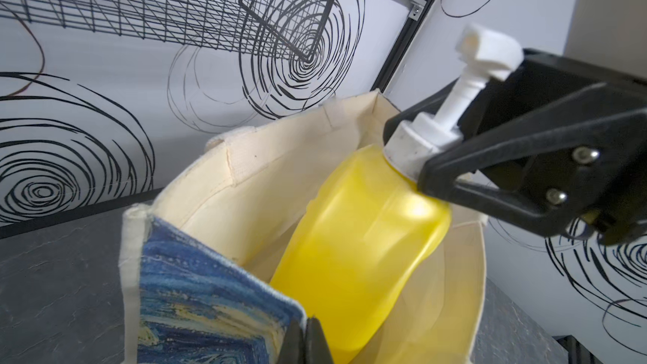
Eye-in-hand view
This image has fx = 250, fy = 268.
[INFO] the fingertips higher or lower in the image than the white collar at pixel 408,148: lower
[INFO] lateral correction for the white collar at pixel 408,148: right
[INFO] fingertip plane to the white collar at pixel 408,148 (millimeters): 53
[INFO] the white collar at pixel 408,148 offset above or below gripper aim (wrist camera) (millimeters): 48 up
